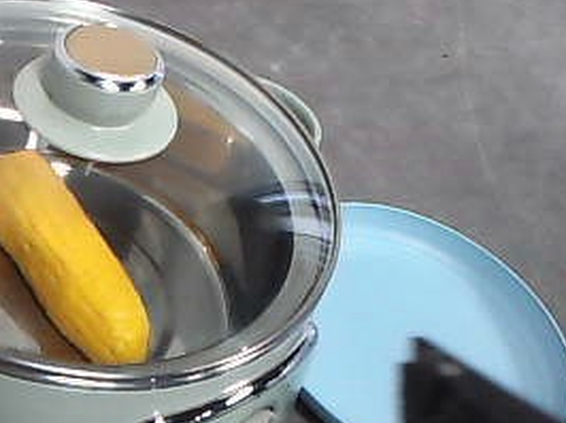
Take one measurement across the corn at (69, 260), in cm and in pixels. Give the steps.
Physical size ≈ 4.3 cm
Endpoints: (29, 288), (103, 238)
Size in the image = √((103 − 29)² + (288 − 238)²) = 89 px
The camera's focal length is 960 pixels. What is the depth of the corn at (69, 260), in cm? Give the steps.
Depth = focal length × physical size / size in the image = 960 × 4.3 / 89 = 46.4 cm
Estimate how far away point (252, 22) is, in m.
0.816
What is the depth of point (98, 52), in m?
0.388
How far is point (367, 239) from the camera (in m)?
0.633
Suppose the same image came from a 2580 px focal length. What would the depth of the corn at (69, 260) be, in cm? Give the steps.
Depth = focal length × physical size / size in the image = 2580 × 4.3 / 89 = 124.7 cm
